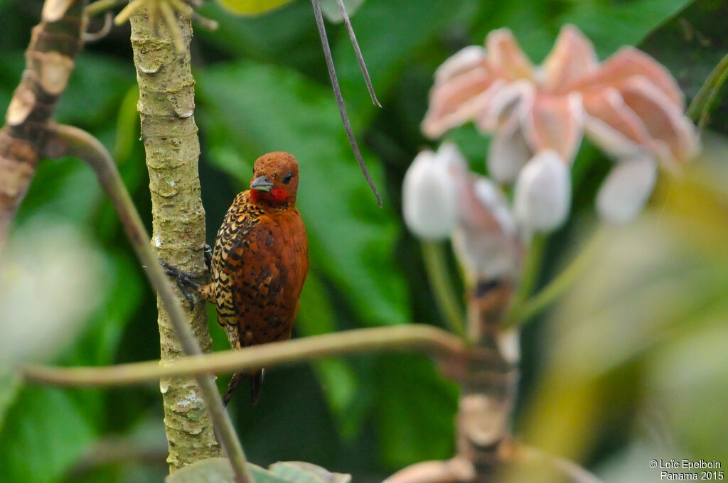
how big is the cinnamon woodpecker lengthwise 18.0 centimeters
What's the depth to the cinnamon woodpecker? 84.3 centimeters
